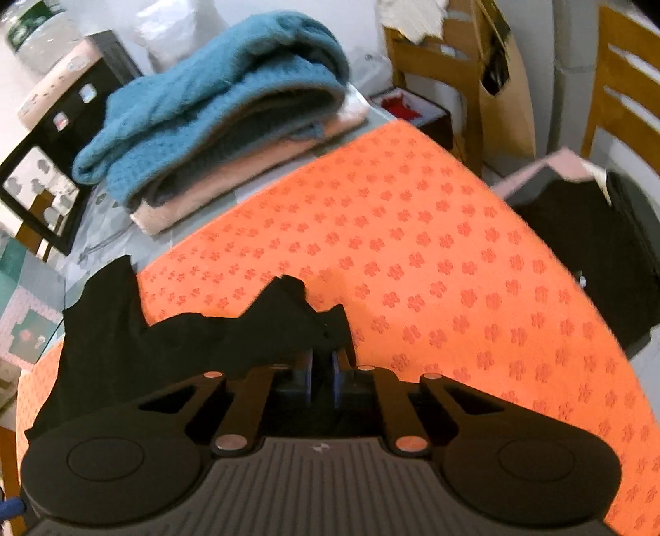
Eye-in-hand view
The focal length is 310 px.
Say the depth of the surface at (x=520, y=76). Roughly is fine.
About 49 cm.
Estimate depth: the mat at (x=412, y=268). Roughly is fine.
About 21 cm.
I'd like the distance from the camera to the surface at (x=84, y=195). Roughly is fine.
About 61 cm.
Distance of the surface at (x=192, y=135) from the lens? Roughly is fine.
About 25 cm.
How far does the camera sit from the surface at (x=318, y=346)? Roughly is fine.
About 17 cm.
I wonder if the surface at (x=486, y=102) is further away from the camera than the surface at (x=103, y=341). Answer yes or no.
Yes.
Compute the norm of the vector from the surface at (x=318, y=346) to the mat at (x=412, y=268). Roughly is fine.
About 9 cm.
